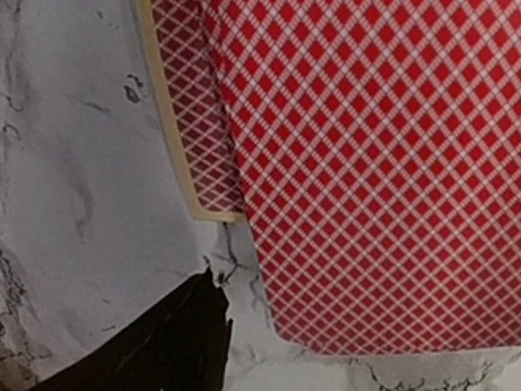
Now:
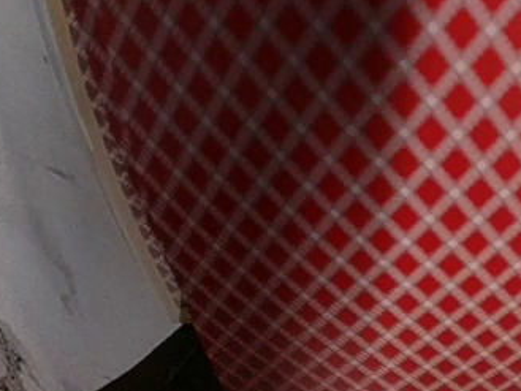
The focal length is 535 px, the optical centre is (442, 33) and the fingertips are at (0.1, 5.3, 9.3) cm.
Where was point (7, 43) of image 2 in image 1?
[65, 2]
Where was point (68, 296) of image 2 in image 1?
[84, 221]
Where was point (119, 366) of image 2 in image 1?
[121, 289]
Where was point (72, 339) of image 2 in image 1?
[79, 264]
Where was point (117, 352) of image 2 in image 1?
[122, 273]
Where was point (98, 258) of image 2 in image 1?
[120, 182]
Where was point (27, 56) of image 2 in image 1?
[83, 12]
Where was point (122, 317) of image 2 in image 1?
[132, 236]
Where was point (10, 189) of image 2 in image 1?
[46, 124]
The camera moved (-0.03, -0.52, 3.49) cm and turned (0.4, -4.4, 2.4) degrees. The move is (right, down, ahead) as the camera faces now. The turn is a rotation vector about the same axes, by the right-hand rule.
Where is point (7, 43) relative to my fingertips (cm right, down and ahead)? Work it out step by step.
Match in image 1: (65, 2)
Lens distortion: too large to triangulate
Depth ~ 7.6 cm
Right of the camera ~ -8.1 cm
Down from the camera ~ 0.2 cm
Offset = (right, down, depth) - fingertips = (-8.1, 0.2, 7.6) - (0.1, 5.3, 9.3) = (-8.2, -5.1, -1.7) cm
Between the fingers? no
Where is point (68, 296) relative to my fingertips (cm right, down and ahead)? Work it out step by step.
Match in image 1: (84, 221)
Lens distortion: too large to triangulate
Depth ~ 10.0 cm
Right of the camera ~ -9.3 cm
Down from the camera ~ 6.6 cm
Offset = (right, down, depth) - fingertips = (-9.3, 6.6, 10.0) - (0.1, 5.3, 9.3) = (-9.4, 1.3, 0.7) cm
Between the fingers? no
